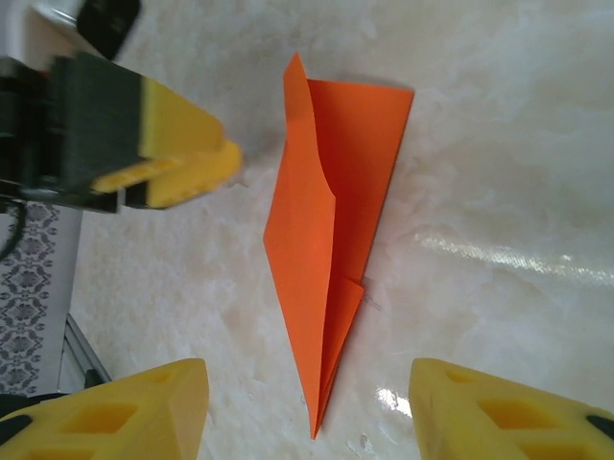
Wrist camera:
Prompt: Tell me how far into the scene point <75, 197> sits, measured from the camera. Report lengths in inches. Tell me briefly.
Response: Around 6.4 inches.

Prompt: How far is point <413, 137> from me, looking through this camera, in inches? Answer in a sentence.
Response: That's 7.2 inches.

Prompt: how far apart point <86, 287> and point <83, 124>
Report lengths in inches. Answer in a sentence.
Response: I get 21.3 inches.

Prompt: how about point <42, 234>, is it farther than 40 inches from the camera
Response: no

Prompt: Depth of point <152, 95> from the viewer, in inches? Tell me briefly.
Response: Around 5.7 inches.

